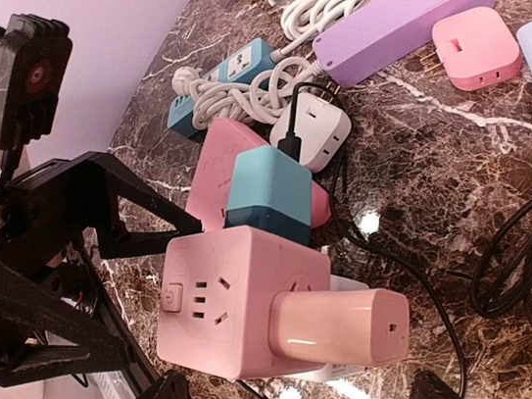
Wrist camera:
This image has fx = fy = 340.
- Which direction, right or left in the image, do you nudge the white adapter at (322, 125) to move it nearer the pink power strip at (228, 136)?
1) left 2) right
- 1
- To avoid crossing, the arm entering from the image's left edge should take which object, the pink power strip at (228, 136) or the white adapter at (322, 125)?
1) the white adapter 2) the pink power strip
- 2
